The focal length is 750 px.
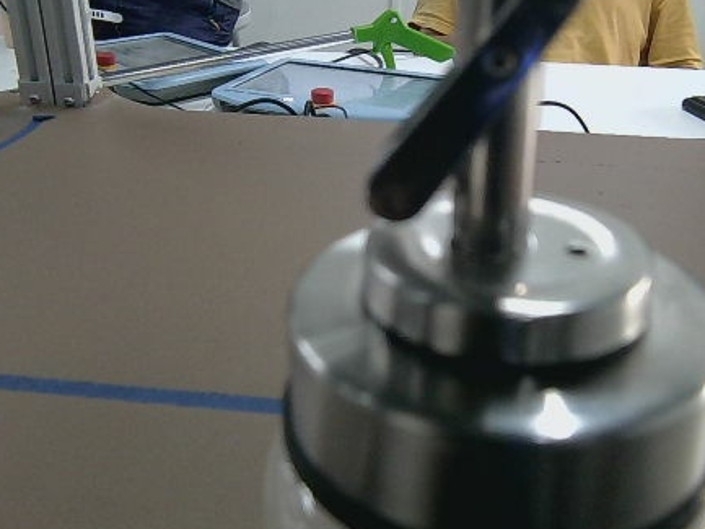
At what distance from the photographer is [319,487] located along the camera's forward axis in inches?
6.42

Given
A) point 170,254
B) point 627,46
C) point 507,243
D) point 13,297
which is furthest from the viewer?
point 627,46

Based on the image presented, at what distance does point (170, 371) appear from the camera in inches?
14.19

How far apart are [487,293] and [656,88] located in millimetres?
1155

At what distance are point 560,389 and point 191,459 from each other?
20.2 centimetres

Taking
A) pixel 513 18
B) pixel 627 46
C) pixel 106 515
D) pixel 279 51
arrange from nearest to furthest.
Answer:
1. pixel 513 18
2. pixel 106 515
3. pixel 279 51
4. pixel 627 46

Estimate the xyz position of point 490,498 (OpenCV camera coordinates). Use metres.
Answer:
(0.026, 0.043, 0.141)

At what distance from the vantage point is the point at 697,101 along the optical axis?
1.047 m

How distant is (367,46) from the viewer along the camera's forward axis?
3.672 feet

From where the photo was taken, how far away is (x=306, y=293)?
0.577 ft

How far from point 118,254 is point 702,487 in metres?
0.373

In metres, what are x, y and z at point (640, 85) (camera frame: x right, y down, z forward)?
(0.465, -0.289, 1.175)

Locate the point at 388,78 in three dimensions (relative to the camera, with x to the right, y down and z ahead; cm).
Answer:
(5.2, -27.1, 108.1)

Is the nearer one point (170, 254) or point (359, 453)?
point (359, 453)

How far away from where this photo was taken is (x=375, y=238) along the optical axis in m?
0.169

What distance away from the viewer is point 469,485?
14.1 cm

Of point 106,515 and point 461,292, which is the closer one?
point 461,292

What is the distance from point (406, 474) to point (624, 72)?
1.250 meters

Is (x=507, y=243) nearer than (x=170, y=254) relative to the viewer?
Yes

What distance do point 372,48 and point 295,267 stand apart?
0.815 meters

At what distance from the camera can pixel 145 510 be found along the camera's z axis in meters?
0.288

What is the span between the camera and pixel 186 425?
0.328 meters

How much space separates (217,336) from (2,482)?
0.117 metres
